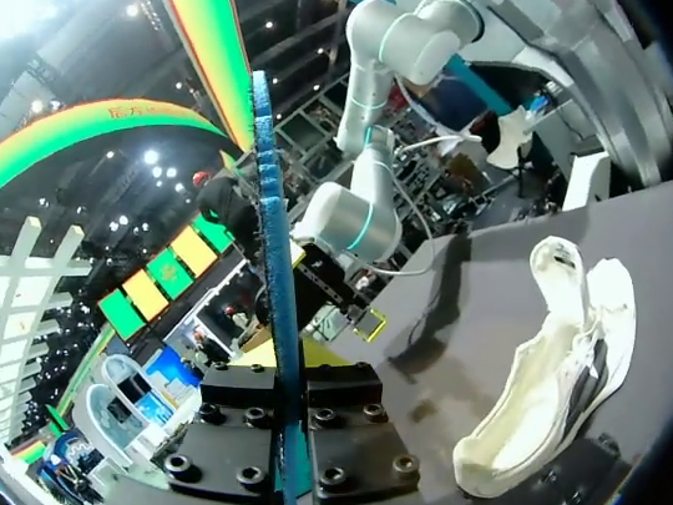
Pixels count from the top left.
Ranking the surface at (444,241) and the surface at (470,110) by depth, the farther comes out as the surface at (470,110).
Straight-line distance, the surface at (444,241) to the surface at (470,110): 4.2 m.
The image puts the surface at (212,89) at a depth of 3.8 m.
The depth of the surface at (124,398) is 3.7 m.
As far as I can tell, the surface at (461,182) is 2.8 m from the camera.
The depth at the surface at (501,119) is 1.9 m.
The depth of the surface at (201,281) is 6.1 m.
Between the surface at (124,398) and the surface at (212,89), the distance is 6.8 m.
